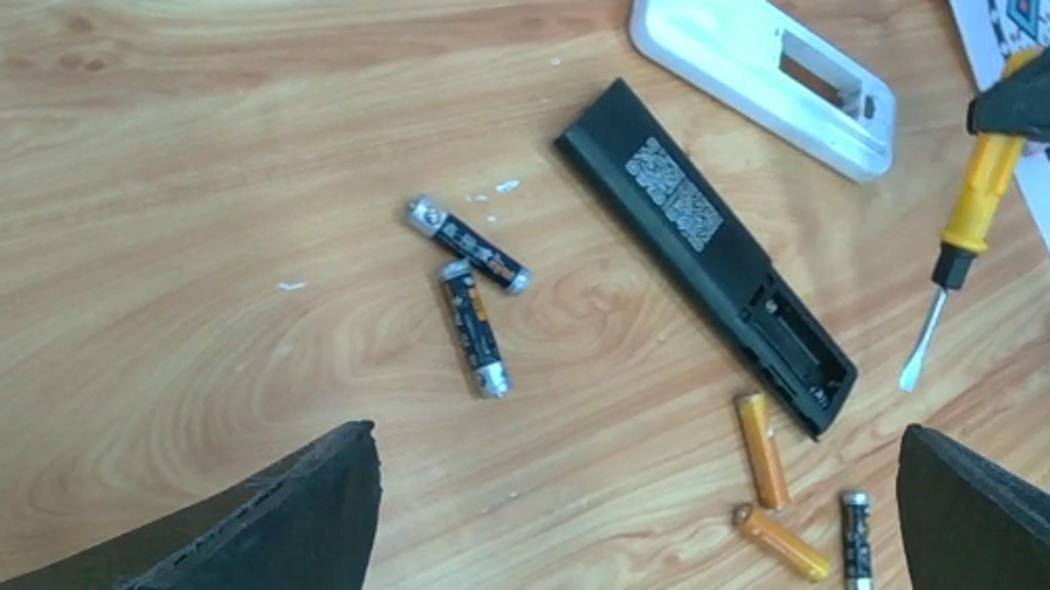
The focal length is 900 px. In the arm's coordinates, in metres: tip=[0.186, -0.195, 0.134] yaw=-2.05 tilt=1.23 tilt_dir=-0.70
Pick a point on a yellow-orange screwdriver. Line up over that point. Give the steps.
Yellow-orange screwdriver: pixel (994, 149)
Going straight down, the gripper lands at: (383, 497)
Gap right in the image ≈ 0.183 m
Gap up in the image ≈ 0.129 m
Image right, in the arm's axes = (cos(yaw), sin(yaw)) = (cos(-2.05), sin(-2.05)) = (-0.461, -0.887)
Image up, in the arm's axes = (-sin(yaw), cos(yaw)) = (0.887, -0.461)
Move = gap right × image right + gap up × image up = 0.183 × (-0.461, -0.887) + 0.129 × (0.887, -0.461) = (0.030, -0.222) m
New position = tip + move = (0.186, -0.195) + (0.030, -0.222) = (0.216, -0.417) m
Length of the move = √(0.030² + (-0.222)²) = 0.224 m
Lined up before moving (within 0.02 m)? 0.224 ≥ 0.02, so no
